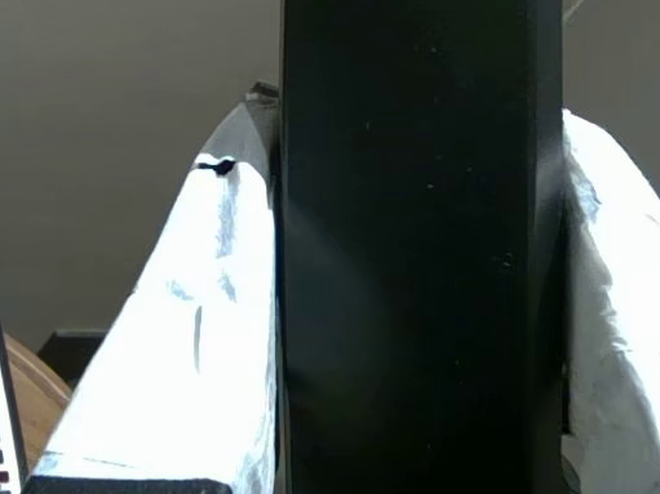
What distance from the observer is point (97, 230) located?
2.976 feet

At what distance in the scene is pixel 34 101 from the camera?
2.403 feet

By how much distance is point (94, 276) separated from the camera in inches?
37.80

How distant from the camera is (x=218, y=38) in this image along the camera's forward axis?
2.627 feet

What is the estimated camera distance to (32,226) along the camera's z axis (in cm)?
84.8

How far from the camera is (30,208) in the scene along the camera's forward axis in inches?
32.49

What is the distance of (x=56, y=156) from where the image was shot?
2.612 feet

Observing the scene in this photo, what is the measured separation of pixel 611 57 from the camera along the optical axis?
1.057 m

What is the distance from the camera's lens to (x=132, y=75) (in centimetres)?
77.7

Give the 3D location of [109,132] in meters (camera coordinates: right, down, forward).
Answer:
(-0.215, -0.113, 0.812)
